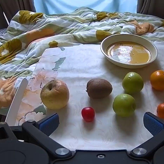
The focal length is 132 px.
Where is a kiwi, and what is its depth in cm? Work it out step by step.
Location: (99, 88)
Edges: (86, 88), (112, 88)
Apparent size = 112 − 86 = 26 px
Physical size ≈ 6.2 cm
Depth = focal length × physical size / apparent size = 132 × 6.2 / 26 = 31.5 cm
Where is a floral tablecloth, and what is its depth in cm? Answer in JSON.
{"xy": [83, 66], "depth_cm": 40.8}
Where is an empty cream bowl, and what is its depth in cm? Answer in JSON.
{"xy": [129, 50], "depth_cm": 45.2}
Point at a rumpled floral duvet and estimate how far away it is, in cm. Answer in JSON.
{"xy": [30, 34], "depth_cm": 84.4}
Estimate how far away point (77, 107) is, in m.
0.308
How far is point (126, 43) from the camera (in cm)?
48.1
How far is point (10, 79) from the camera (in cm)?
65.3
